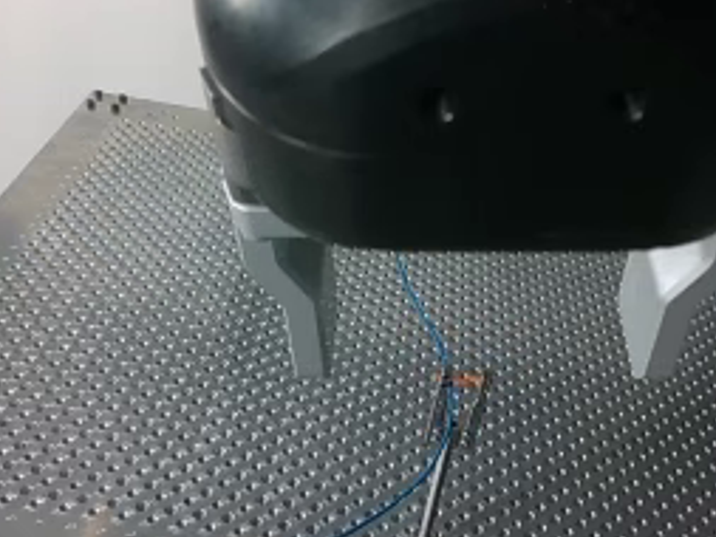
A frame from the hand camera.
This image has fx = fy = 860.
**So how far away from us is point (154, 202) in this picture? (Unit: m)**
0.94

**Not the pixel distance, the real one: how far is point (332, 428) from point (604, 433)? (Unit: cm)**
23

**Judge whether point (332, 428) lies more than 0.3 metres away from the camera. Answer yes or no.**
Yes

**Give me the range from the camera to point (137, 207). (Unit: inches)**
36

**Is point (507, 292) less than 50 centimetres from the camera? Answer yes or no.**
No

